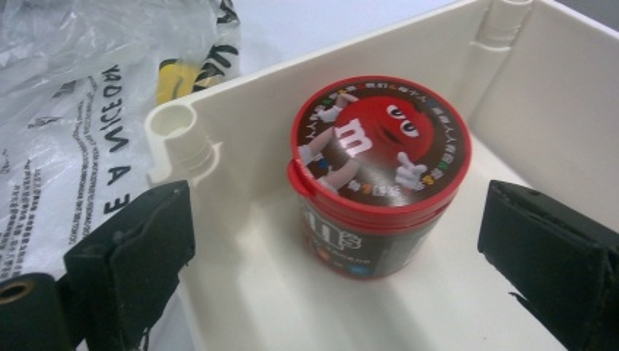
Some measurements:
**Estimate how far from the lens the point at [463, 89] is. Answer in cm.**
19.5 cm

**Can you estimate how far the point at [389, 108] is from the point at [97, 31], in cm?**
24.1 cm

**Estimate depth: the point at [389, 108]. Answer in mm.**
119 mm

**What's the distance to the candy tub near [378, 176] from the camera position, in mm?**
103 mm

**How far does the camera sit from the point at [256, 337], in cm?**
14.4 cm

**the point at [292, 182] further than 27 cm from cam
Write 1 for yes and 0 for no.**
0

